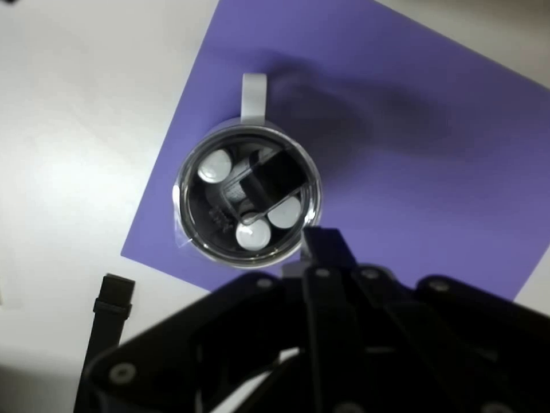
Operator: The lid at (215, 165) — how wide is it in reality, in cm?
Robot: 2.1
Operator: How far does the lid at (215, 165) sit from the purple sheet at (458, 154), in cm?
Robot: 21.0
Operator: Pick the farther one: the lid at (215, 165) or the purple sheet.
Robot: purple sheet
